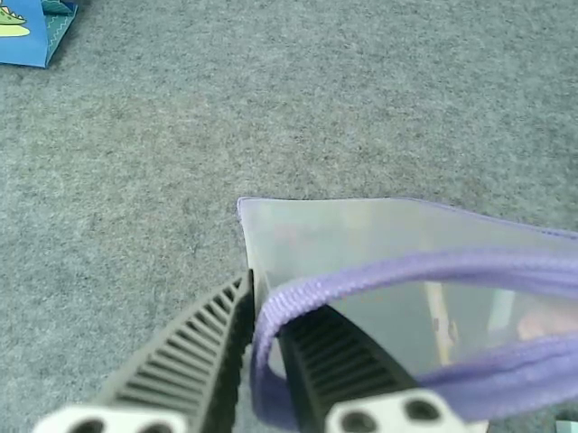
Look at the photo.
Where along the depth axis is point [426, 316], counting from the camera?
1: 7.0 cm
2: 24.9 cm
3: 3.7 cm
4: 13.2 cm
2
What's the z-distance of point [279, 90] from the camera?
1: 88.0 cm
2: 55.6 cm
3: 22.3 cm
4: 35.2 cm
4
I'm trying to figure out if point [281, 30] or point [102, 299] is closer to the camera. Which?
1: point [281, 30]
2: point [102, 299]
2
Checking: how far is point [521, 123] from my camera right now?
1: 186.7 cm
2: 106.1 cm
3: 60.2 cm
4: 34.2 cm
4
Which one is deeper in the image, point [571, 173] or point [295, 363]?
1: point [295, 363]
2: point [571, 173]
2
Taking depth into account, what's the distance between point [571, 173] and point [295, 363]?
1: 32.5 cm
2: 59.1 cm
3: 107.7 cm
1
